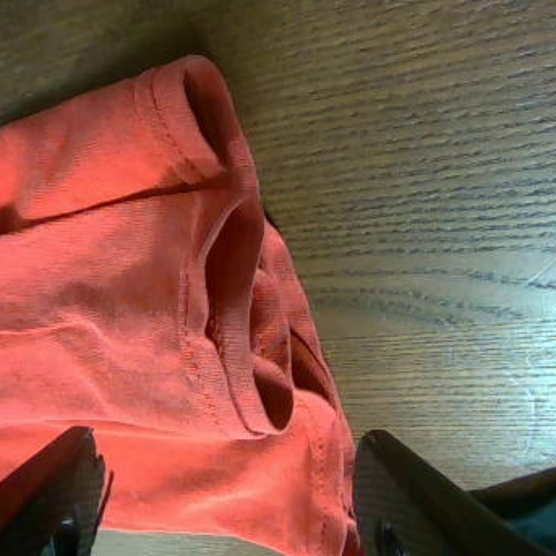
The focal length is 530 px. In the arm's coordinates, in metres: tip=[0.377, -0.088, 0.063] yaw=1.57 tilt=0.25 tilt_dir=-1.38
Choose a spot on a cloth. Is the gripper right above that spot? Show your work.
Cloth: pixel (47, 289)
Spot straight below the gripper: (258, 354)
Offset right in the picture ≈ -0.072 m
Offset up in the picture ≈ -0.008 m (measured in the arm's xy plane; from this camera angle, the point appears above the landing spot)
Picture right, in the arm's axes = (cos(yaw), sin(yaw)) = (cos(1.57), sin(1.57)) = (0.001, 1.000)
Picture up, in the arm's axes = (-sin(yaw), cos(yaw)) = (-1.000, 0.001)
Move = offset right × picture right + offset up × picture up = -0.072 × (0.001, 1.000) + (-0.008) × (-1.000, 0.001) = (0.008, -0.072) m
Target = tip + move = (0.377, -0.088) + (0.008, -0.072) = (0.385, -0.160) m
Distance to move = √(0.008² + (-0.072)²) = 0.072 m
Lined up (within 0.02 m)? 0.072 ≥ 0.02, so no
